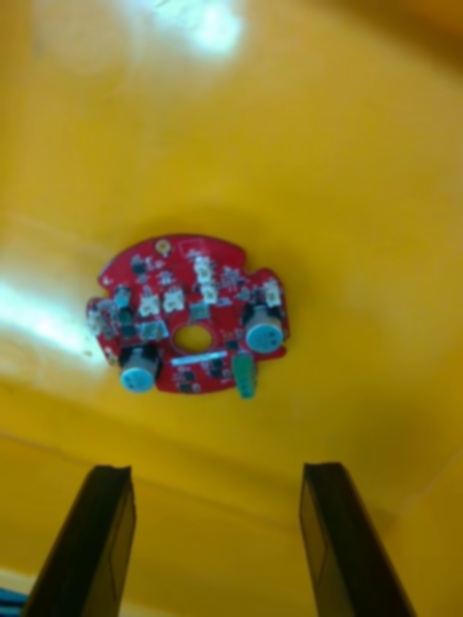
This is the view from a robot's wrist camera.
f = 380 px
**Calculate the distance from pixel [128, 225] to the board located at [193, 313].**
~4.9 centimetres

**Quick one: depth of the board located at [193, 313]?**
~17.2 centimetres

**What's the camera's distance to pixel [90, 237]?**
~17.1 centimetres

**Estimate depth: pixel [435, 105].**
~14.3 centimetres

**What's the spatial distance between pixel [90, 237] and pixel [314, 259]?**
~10.2 centimetres

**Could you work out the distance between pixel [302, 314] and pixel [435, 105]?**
~10.0 centimetres

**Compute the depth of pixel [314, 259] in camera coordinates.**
~17.0 centimetres

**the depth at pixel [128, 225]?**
~16.8 centimetres

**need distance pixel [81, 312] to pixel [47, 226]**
~4.4 centimetres

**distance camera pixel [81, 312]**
~18.7 centimetres

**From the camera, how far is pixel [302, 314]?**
~18.2 centimetres

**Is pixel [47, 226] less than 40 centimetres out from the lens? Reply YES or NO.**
YES

